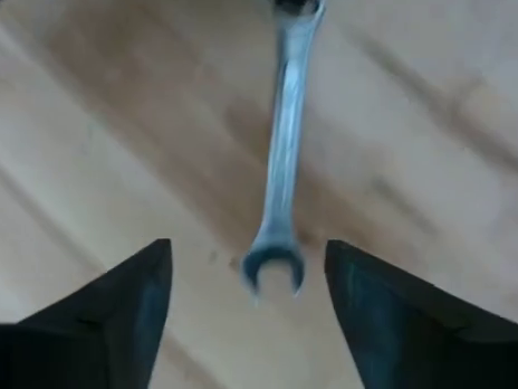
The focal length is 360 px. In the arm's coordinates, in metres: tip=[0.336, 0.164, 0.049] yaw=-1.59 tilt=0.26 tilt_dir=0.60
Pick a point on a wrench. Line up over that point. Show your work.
Wrench: pixel (275, 245)
Going straight down, the gripper lands at: (258, 214)
Offset right in the picture: about 0.008 m
Offset up in the picture: about -0.014 m
Picture right, in the arm's axes = (cos(yaw), sin(yaw)) = (cos(-1.59), sin(-1.59)) = (-0.019, -1.000)
Picture up, in the arm's axes = (-sin(yaw), cos(yaw)) = (1.000, -0.019)
Move = offset right * picture right + offset up * picture up = 0.008 * (-0.019, -1.000) + (-0.014) * (1.000, -0.019) = (-0.014, -0.008) m
Target = tip + move = (0.336, 0.164) + (-0.014, -0.008) = (0.322, 0.156) m
Length of the move = sqrt((-0.014)^2 + (-0.008)^2) = 0.016 m
Lined up to begin with (within 0.02 m)? 0.016 < 0.02, so yes
